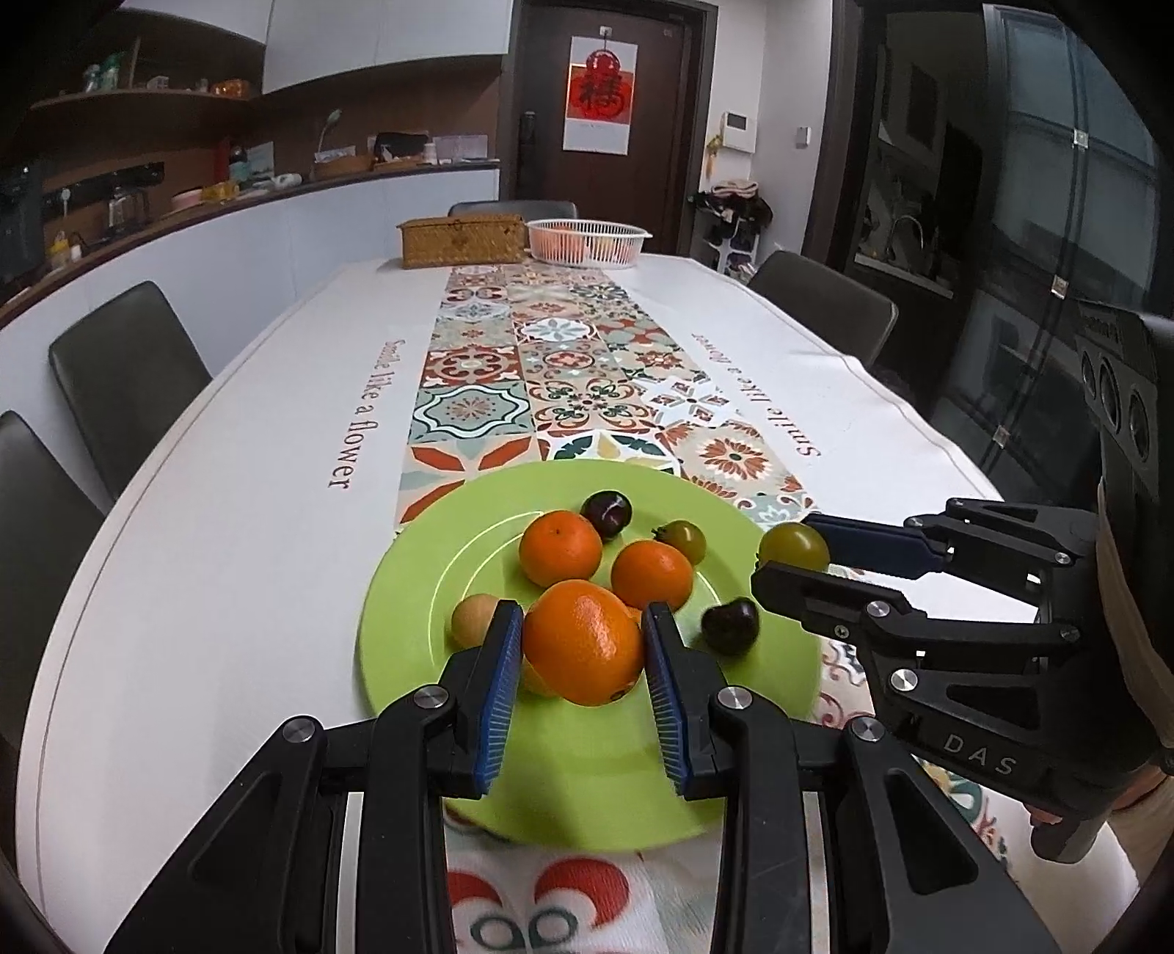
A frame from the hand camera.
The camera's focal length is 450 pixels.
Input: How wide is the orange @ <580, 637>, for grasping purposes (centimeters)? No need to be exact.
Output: About 3 centimeters across.
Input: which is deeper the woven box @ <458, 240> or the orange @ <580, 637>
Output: Probably the woven box.
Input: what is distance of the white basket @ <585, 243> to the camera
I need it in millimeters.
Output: Roughly 817 millimeters.
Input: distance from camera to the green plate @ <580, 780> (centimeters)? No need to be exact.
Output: About 15 centimeters.
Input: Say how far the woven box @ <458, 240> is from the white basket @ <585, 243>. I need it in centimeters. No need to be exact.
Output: They're about 26 centimeters apart.
